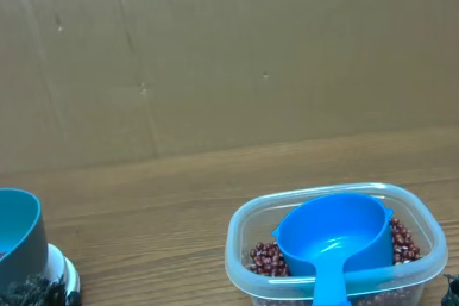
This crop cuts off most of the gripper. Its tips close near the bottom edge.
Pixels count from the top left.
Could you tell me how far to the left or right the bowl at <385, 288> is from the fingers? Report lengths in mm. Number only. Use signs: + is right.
81
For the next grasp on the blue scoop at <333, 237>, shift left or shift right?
right
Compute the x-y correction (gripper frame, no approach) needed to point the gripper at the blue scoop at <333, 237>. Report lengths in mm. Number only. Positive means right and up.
(65, -129)
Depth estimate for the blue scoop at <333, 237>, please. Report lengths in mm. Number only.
335
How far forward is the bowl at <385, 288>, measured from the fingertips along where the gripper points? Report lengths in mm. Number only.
117
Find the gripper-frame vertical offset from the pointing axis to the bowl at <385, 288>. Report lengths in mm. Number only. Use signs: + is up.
-104
